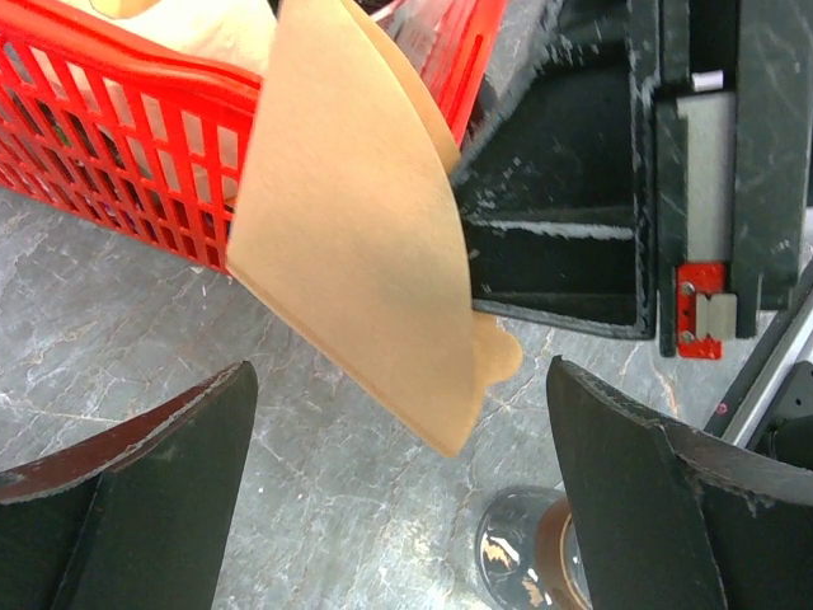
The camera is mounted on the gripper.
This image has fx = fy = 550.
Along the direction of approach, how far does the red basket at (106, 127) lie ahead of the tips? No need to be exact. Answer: Roughly 14 centimeters.
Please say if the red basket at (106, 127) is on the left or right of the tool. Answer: Pretty sure it's left.
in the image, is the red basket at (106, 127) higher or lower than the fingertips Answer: The red basket at (106, 127) is higher in the image.
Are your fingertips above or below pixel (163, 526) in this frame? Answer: The fingertips appear above pixel (163, 526) in the frame.
